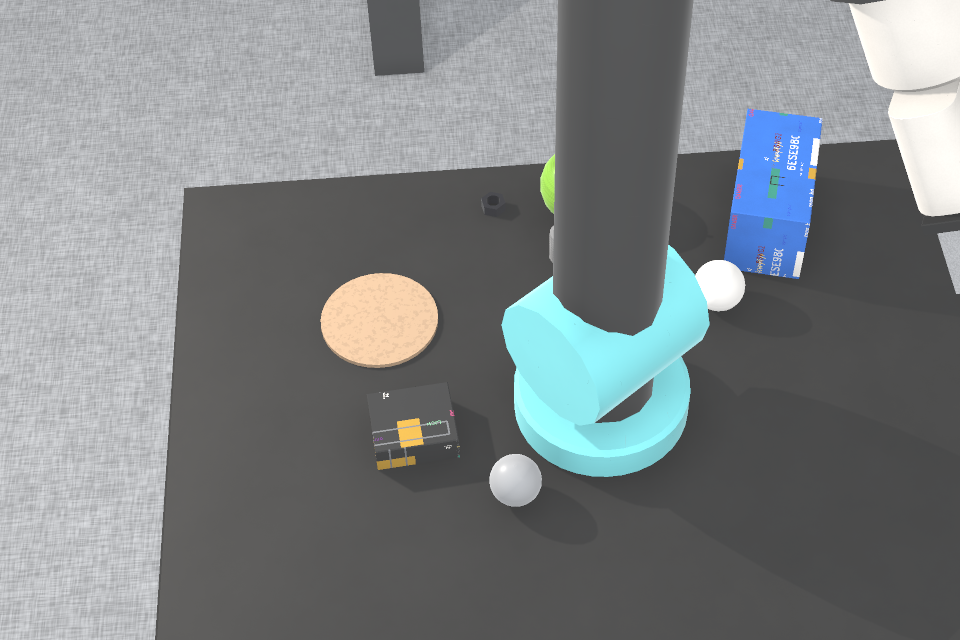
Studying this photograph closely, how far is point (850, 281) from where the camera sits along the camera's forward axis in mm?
1349

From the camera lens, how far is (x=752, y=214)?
130.3 centimetres

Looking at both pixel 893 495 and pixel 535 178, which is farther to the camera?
pixel 535 178

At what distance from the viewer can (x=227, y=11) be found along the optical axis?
2.85 metres

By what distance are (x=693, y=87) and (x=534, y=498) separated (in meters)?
1.61

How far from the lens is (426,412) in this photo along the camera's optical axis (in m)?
1.25

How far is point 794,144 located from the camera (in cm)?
135.1

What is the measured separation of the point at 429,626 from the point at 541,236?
387mm

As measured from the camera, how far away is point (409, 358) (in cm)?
130.8

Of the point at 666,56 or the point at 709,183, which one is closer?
the point at 666,56

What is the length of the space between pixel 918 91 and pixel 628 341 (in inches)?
16.84

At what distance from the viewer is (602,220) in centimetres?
104.4

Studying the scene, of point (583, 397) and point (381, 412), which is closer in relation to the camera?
point (583, 397)

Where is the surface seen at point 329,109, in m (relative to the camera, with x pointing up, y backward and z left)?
(0.355, -2.681, 0.253)

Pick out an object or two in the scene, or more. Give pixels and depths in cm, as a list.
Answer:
- box (773, 193): 131.7 cm
- coaster (379, 320): 133.1 cm

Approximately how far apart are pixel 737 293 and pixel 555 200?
290 millimetres

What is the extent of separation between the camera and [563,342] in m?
1.13

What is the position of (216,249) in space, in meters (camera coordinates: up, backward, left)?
(0.062, -1.391, 0.230)
